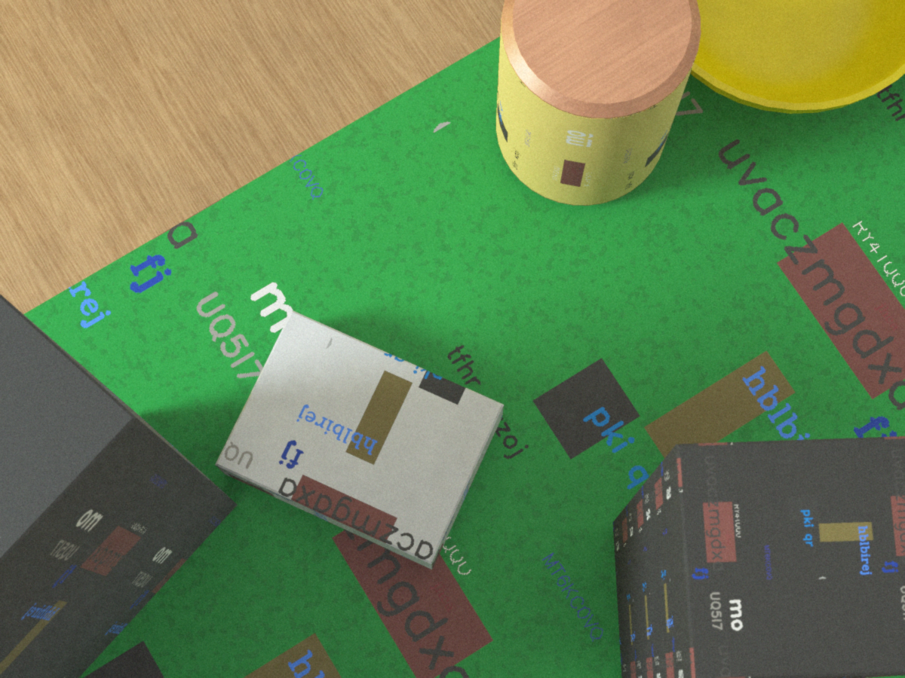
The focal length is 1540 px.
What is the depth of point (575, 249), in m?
0.661
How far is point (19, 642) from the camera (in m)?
0.510
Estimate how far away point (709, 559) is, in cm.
43.3
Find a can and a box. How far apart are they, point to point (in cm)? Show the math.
Can: at (590, 91), depth ≈ 56.0 cm
Box: at (360, 438), depth ≈ 61.5 cm
Gap across the image ≈ 15.7 cm
Depth gap = 61.5 − 56.0 = 5.5 cm
Total distance = √(gap across the image² + depth gap²) = √(15.7² + 5.5²) = 16.6 cm
